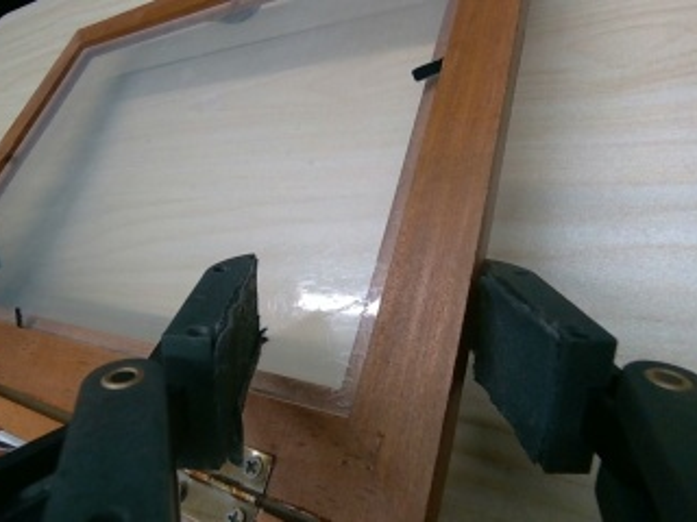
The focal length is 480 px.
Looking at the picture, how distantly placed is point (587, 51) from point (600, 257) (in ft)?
0.237

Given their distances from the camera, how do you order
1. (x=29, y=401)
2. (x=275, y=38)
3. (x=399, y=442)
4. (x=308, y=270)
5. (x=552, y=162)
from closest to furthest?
(x=399, y=442) → (x=29, y=401) → (x=552, y=162) → (x=308, y=270) → (x=275, y=38)

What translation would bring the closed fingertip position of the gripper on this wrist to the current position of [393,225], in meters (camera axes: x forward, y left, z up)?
(0.044, -0.011, 0.018)

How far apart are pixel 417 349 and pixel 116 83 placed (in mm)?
289

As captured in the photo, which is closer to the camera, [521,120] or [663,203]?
[663,203]

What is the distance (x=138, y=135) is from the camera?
0.830 ft

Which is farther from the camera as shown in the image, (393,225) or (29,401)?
(393,225)

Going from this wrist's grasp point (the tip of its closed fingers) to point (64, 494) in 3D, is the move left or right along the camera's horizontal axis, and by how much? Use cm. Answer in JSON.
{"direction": "left", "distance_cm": 3.1}

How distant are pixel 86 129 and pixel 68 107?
41mm

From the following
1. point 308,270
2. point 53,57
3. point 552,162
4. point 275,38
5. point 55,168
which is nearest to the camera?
point 552,162

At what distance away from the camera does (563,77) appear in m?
0.154

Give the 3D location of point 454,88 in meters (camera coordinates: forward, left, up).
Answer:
(0.113, -0.025, 0.041)

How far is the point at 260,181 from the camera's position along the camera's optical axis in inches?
7.70

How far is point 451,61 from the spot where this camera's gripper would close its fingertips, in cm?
6.1

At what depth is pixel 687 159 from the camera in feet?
0.420

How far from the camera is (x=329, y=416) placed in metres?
0.091

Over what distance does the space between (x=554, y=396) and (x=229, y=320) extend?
0.050 metres

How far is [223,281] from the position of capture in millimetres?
87

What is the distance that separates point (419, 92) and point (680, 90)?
0.261 ft

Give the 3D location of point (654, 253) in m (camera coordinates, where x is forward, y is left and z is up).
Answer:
(0.123, -0.077, 0.002)

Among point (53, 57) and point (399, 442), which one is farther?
point (53, 57)

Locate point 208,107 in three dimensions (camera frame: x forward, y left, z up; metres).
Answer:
(0.234, 0.071, 0.077)

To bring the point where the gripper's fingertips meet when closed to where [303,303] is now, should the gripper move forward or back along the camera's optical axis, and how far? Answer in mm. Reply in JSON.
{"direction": "forward", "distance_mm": 49}

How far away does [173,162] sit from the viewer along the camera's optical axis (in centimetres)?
22.9

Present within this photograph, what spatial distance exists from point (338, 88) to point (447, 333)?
14.5 centimetres

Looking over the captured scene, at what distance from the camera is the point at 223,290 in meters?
0.082

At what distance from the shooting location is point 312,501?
8.3cm
